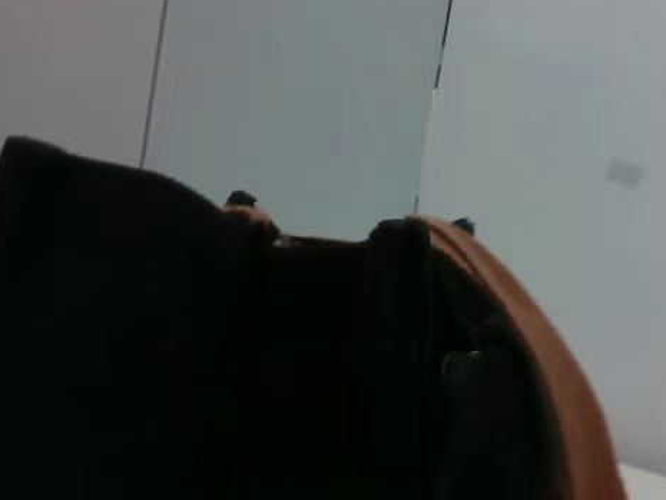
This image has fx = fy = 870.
The point at column 503, row 7 is at a depth of 35 inches.
The point at column 271, row 116 is at a depth of 28 inches.
The point at column 635, row 317 is at a depth of 33 inches.
